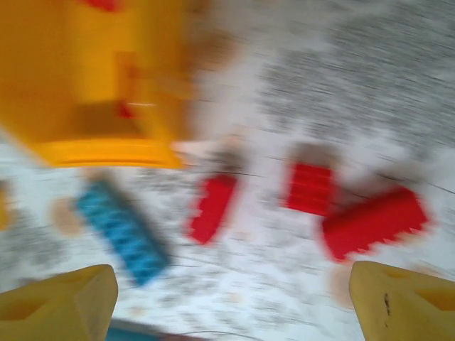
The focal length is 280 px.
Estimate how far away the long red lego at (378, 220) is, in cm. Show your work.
Real size: about 6.2 cm
Endpoints: (326, 244), (419, 203)
Size in pixels = sqrt((419 - 326)^2 + (244 - 203)^2) = 102 px
Depth = focal length * real size / size in pixels = 280 * 6.2 / 102 = 17.0 cm
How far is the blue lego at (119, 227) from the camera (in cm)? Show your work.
Real size: about 9.2 cm
Endpoints: (88, 188), (157, 274)
Size in pixels = sqrt((157 - 88)^2 + (274 - 188)^2) = 110 px
Depth = focal length * real size / size in pixels = 280 * 9.2 / 110 = 23.4 cm
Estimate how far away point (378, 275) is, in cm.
7.8
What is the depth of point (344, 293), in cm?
20.6
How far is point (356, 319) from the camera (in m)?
0.206
